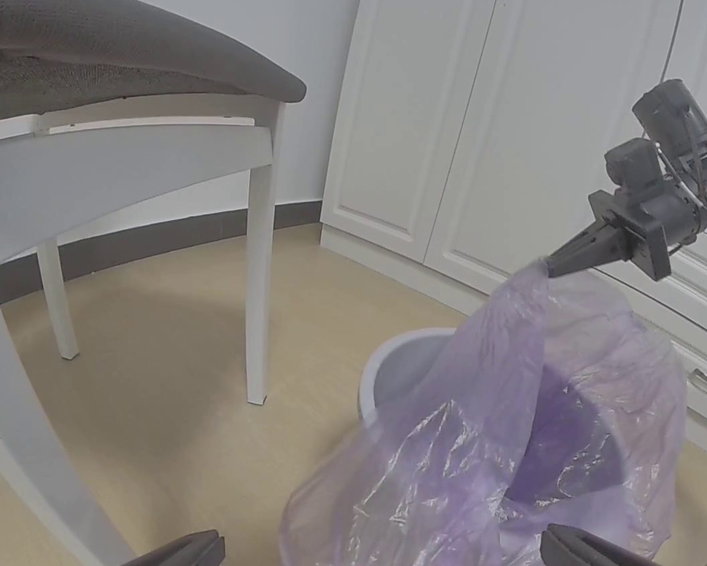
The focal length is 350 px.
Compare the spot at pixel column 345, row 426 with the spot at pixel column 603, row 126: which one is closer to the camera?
The spot at pixel column 345, row 426
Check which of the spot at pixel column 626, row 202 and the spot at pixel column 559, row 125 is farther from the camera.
The spot at pixel column 559, row 125
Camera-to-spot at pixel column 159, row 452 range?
39.5 cm
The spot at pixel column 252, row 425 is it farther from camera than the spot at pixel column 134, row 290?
No
